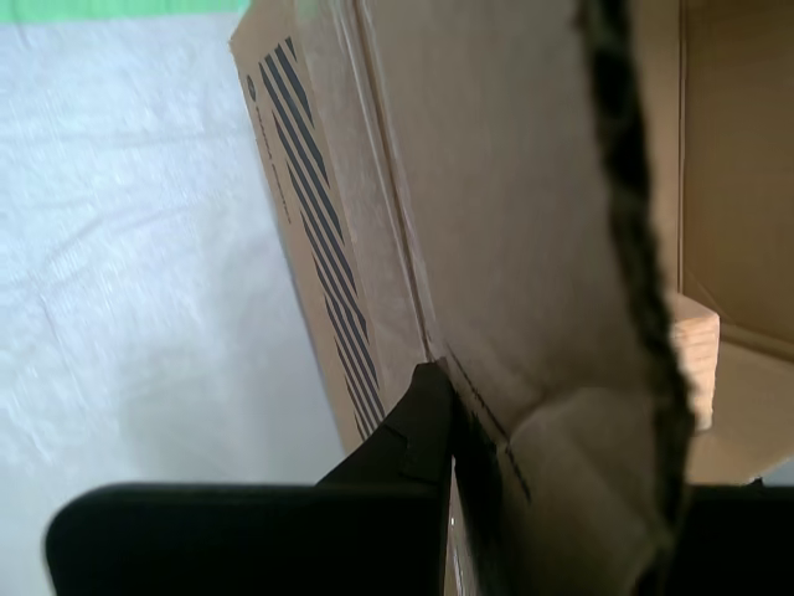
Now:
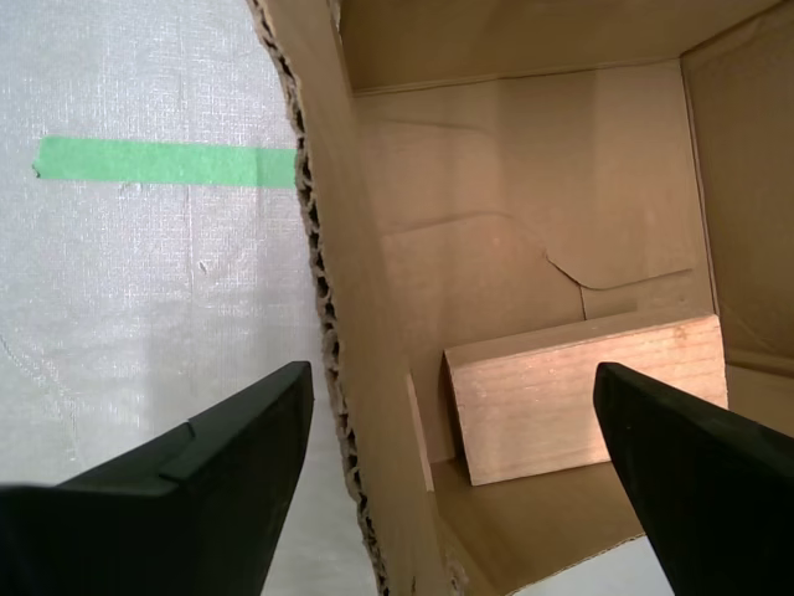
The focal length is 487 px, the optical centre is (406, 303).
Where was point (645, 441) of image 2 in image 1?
on the gripper
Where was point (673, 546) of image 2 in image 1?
on the gripper
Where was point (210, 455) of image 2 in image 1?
on the gripper
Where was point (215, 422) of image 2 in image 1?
on the gripper
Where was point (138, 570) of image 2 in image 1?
on the gripper
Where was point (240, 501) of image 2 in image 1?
on the gripper
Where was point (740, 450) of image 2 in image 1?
on the gripper
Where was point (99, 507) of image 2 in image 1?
on the gripper
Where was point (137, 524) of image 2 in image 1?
on the gripper
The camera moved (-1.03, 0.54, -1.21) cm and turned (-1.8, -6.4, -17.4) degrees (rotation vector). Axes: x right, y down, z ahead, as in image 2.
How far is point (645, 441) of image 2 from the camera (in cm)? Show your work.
Match in image 1: it moves with the camera, so can't triangulate
Depth: about 8.5 cm
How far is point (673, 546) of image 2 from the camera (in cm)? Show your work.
Match in image 1: it moves with the camera, so can't triangulate
Depth: about 7.9 cm
